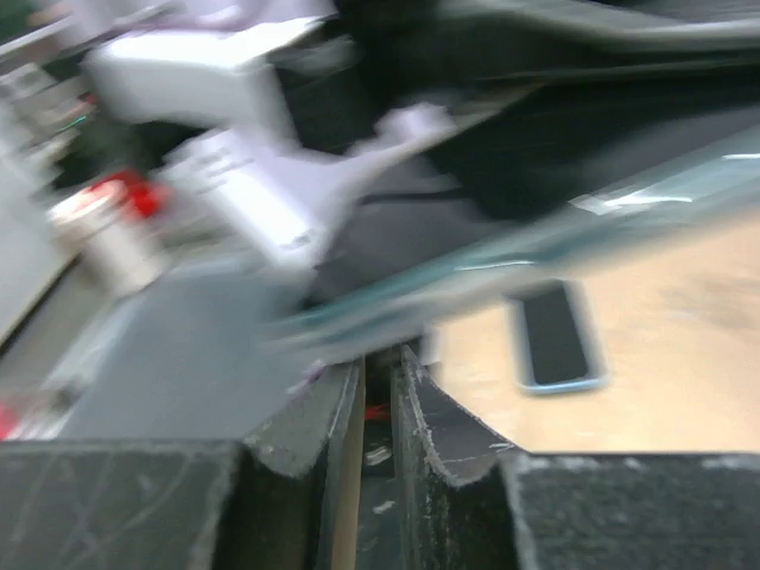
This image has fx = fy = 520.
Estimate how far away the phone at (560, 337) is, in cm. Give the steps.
Physical size ≈ 8.2 cm
Edges: (516, 351), (591, 329)
Size in the image = √((591 − 516)² + (351 − 329)²) = 78 px
Depth = focal length × physical size / size in the image = 520 × 8.2 / 78 = 54.7 cm
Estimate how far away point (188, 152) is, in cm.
44.0
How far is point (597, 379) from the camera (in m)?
0.499
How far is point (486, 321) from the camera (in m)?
0.600
